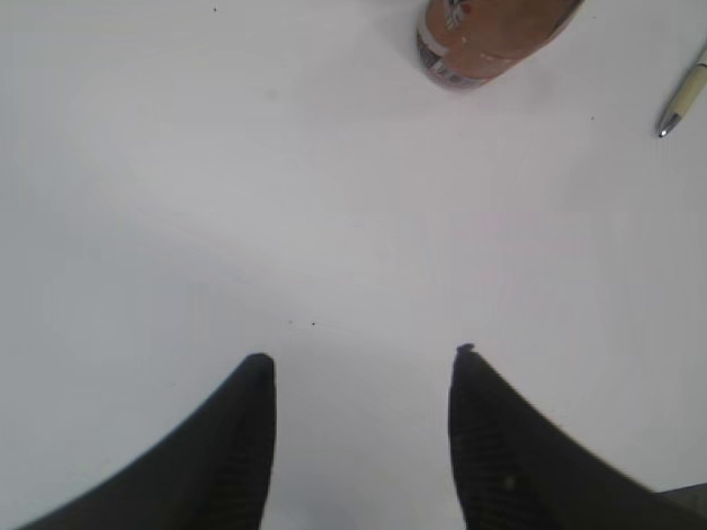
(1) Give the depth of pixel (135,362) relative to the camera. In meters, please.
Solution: It's 0.286m away.
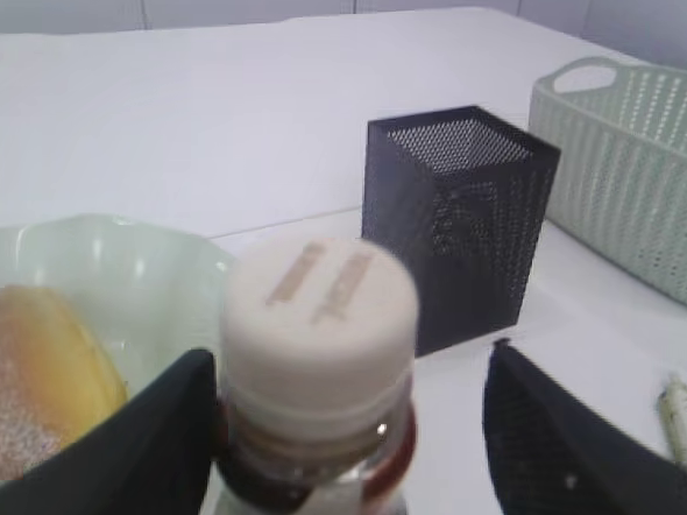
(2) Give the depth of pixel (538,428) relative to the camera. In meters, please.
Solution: It's 0.092m away.
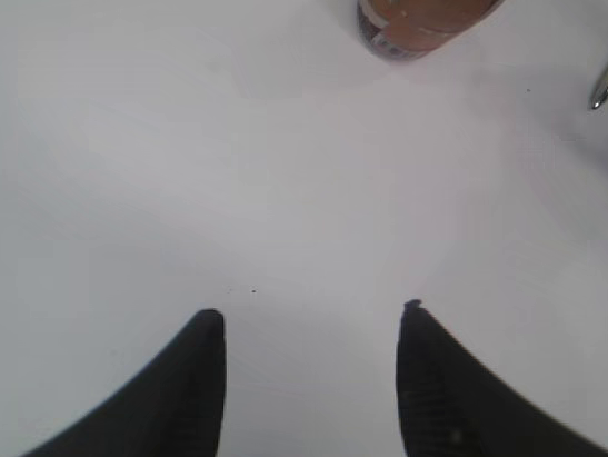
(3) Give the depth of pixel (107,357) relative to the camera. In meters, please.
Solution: It's 0.289m away.
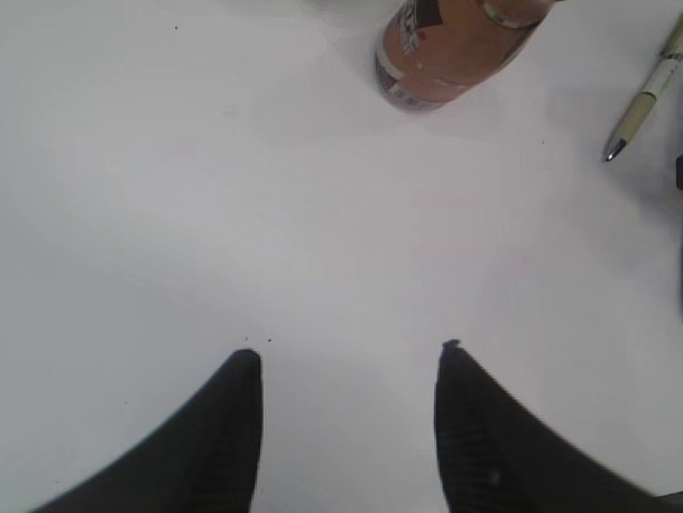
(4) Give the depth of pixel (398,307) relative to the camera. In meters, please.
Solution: It's 0.326m away.
